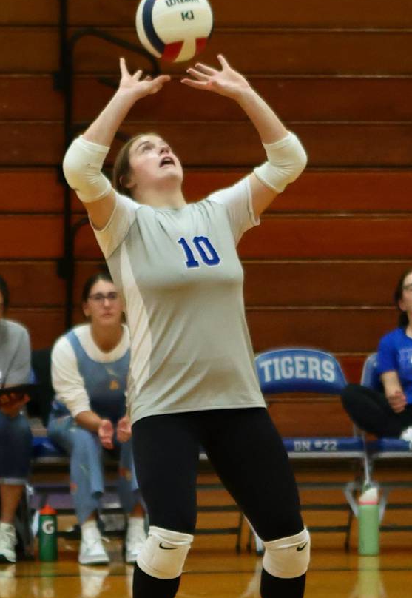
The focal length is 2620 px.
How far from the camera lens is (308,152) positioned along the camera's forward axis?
19.6 m

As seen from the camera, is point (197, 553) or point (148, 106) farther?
point (148, 106)

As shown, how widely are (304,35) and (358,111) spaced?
2.33 feet

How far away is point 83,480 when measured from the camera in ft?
43.7

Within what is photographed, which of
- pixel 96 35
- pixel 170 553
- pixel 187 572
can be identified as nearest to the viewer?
pixel 170 553

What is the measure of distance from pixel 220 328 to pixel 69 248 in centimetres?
1170

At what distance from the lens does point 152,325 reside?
7336 millimetres

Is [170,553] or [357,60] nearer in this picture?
[170,553]

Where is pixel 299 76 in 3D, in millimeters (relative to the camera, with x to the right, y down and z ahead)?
(700, -1655, 19540)

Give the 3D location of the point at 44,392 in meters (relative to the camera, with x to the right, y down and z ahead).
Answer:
(-0.91, 0.53, 14.76)

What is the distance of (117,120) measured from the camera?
7305mm

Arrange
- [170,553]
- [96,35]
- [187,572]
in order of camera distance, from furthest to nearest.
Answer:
[96,35] → [187,572] → [170,553]

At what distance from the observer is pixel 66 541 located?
15358mm

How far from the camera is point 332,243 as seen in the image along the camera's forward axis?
1962 cm

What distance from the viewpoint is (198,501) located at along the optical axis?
664 inches

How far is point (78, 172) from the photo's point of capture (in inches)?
283

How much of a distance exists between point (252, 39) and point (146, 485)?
41.0 ft

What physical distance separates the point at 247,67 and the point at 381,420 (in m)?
5.61

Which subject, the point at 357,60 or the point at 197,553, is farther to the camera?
the point at 357,60

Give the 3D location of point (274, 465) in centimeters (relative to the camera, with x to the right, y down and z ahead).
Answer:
(19, 46, 720)

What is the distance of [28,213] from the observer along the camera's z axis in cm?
1911

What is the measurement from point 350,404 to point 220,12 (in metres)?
5.55

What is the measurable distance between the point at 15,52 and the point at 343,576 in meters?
7.85
